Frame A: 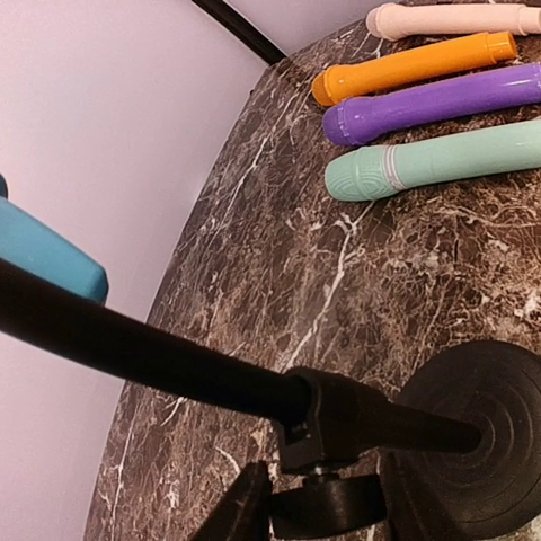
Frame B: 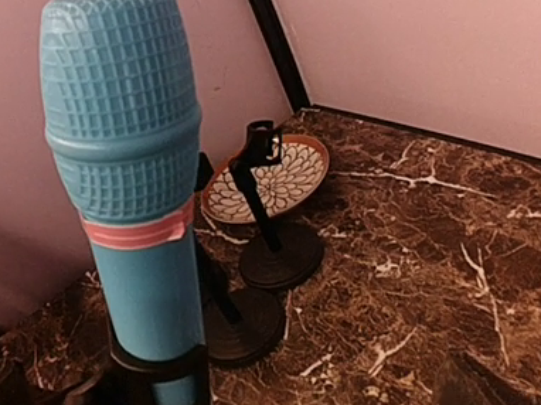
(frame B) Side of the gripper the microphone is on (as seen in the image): left
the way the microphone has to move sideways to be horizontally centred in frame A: left.
